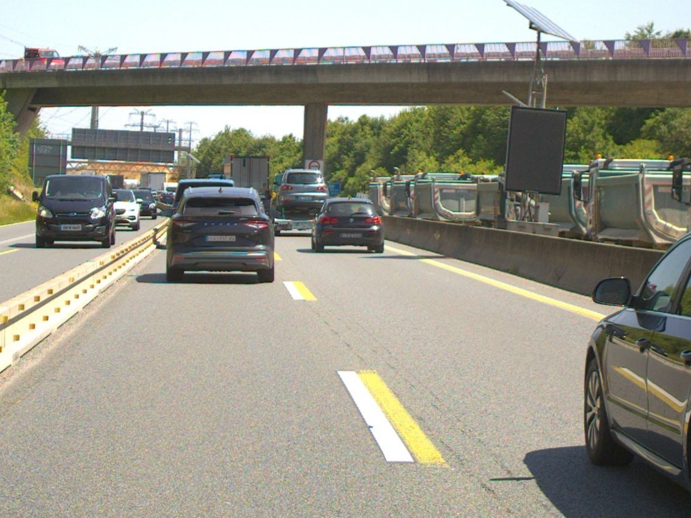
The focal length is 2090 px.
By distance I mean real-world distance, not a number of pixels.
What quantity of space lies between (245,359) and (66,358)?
162cm

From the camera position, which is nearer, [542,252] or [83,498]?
[83,498]

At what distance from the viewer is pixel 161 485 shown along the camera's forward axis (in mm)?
10819

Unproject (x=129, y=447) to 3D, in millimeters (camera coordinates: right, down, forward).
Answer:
(-1269, 1106, 12264)

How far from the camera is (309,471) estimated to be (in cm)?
1154

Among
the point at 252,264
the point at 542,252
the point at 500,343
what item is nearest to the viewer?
the point at 500,343

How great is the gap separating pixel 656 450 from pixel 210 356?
9.08 meters

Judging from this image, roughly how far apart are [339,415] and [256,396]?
1.32 m

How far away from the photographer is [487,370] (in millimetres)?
18189

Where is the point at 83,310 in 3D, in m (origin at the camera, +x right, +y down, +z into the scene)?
(-2.97, 0.58, 23.60)

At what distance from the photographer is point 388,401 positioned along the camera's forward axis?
1526cm

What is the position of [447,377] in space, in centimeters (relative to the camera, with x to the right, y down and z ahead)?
(85, 97, 1743)

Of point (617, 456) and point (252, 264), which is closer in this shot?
point (617, 456)

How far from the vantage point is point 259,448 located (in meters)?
12.3

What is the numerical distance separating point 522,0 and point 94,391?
35.8 metres

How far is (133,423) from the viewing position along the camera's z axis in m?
13.5

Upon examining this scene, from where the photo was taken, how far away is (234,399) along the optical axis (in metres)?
15.2

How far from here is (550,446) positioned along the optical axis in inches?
502

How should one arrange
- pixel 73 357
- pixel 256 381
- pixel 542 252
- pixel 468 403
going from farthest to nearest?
pixel 542 252
pixel 73 357
pixel 256 381
pixel 468 403

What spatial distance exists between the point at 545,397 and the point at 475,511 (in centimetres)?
567

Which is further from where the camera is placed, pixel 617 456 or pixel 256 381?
pixel 256 381

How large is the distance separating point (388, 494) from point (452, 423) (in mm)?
3238

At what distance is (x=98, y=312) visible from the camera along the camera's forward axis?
2535 centimetres
